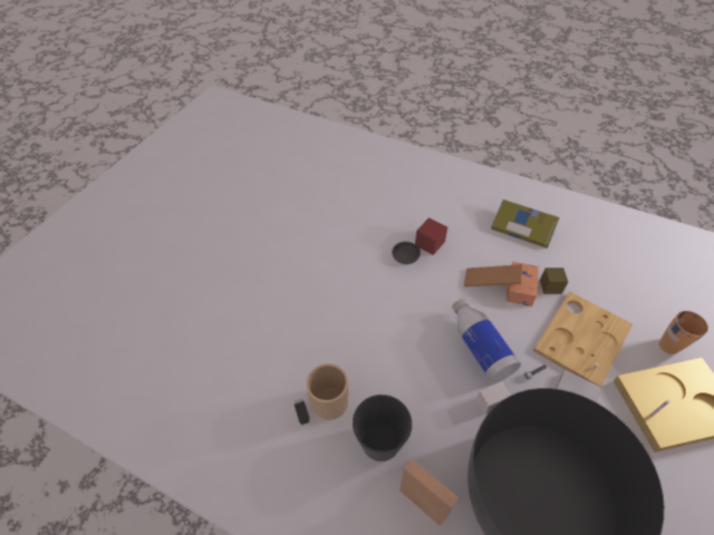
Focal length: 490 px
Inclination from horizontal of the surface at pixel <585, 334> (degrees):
0
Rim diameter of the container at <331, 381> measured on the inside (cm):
6.0
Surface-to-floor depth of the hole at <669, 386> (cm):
0.5
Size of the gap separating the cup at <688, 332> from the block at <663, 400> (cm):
2.0
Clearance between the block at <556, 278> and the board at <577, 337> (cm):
1.0
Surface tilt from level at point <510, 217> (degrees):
22
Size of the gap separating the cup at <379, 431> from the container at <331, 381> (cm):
3.1
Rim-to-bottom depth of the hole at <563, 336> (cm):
0.7
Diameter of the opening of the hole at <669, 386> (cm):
5.3
